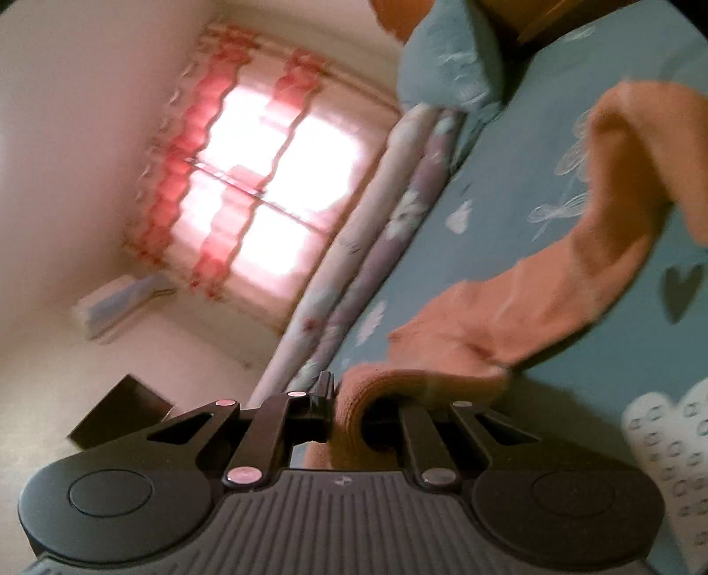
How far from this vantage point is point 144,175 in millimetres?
2433

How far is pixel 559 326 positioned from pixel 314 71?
2.476 metres

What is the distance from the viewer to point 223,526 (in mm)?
42

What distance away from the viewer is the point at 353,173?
7.507ft

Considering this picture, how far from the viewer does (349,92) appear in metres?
2.013

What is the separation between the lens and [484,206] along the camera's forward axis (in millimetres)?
515

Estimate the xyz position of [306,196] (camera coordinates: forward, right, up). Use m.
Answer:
(2.394, -0.272, 0.814)

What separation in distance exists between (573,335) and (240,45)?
2.841m

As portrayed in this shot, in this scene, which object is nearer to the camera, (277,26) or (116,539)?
(116,539)

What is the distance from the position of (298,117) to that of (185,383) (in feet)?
7.162

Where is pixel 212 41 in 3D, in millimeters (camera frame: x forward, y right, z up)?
(1887, -1058, 2139)

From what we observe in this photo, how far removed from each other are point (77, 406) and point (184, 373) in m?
0.950

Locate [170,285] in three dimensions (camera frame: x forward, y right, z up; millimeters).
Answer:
(2885, -1661, 186)

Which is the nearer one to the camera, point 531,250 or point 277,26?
point 531,250

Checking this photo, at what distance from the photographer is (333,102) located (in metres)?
2.065

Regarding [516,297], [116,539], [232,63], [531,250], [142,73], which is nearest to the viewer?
[116,539]

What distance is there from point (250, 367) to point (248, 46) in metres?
2.726

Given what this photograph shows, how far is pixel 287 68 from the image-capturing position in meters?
1.974

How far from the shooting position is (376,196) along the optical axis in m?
0.968

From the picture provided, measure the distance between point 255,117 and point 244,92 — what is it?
244mm

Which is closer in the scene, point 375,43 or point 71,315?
point 375,43

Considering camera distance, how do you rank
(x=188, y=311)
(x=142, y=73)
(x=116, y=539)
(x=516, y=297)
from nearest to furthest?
1. (x=116, y=539)
2. (x=516, y=297)
3. (x=142, y=73)
4. (x=188, y=311)

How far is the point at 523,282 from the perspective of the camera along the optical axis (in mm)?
290
